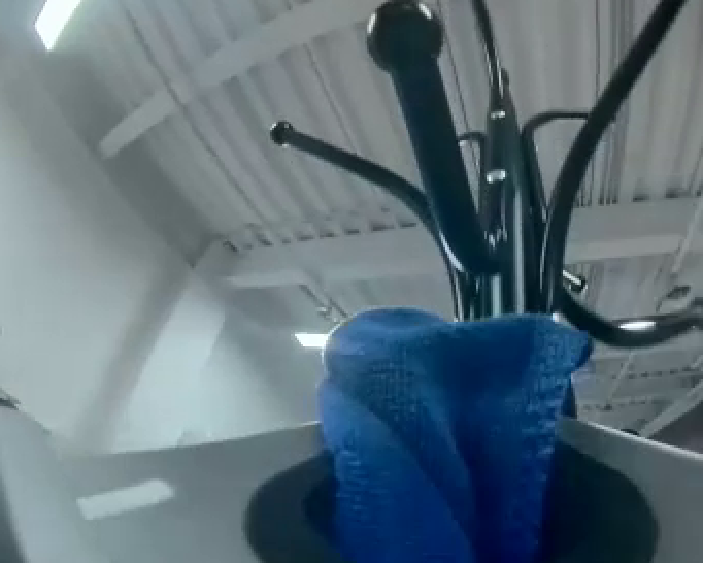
**What depth would a depth sensor at the camera report for the surface at x=291, y=87 in meters? Answer in JSON.**
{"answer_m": 1.79}

**ok so the surface at x=452, y=203 and the surface at x=668, y=267, which one is further away from the camera in this shot
Answer in JSON.**
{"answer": "surface at x=668, y=267"}

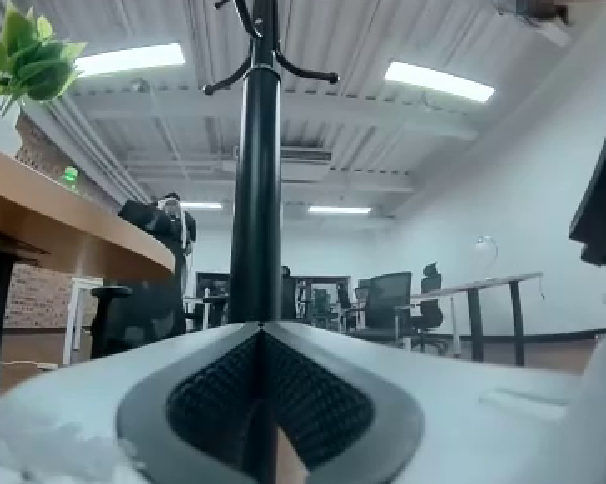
**What depth would a depth sensor at the camera report for the surface at x=297, y=203 in meters? Answer in JSON.**
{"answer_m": 5.10}

**ok so the surface at x=317, y=145 and the surface at x=162, y=336, which one is further away from the camera in this shot
Answer in JSON.**
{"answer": "surface at x=317, y=145"}

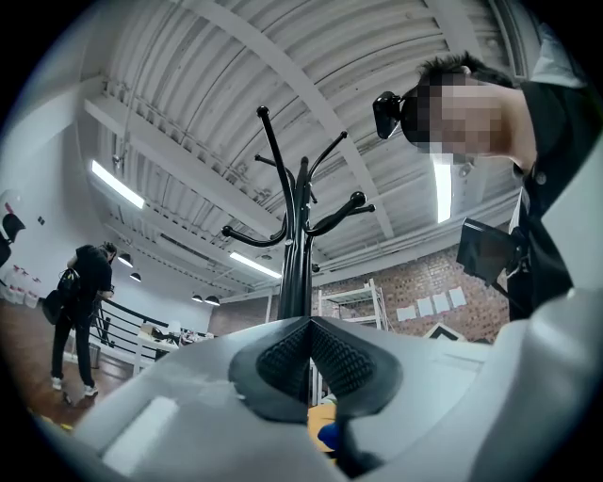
**What depth would a depth sensor at the camera report for the surface at x=241, y=134 in meters? Answer in JSON.**
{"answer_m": 1.31}

**ok so the surface at x=399, y=254 and the surface at x=339, y=134, which one is further away from the camera in this shot
Answer in JSON.**
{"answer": "surface at x=399, y=254"}

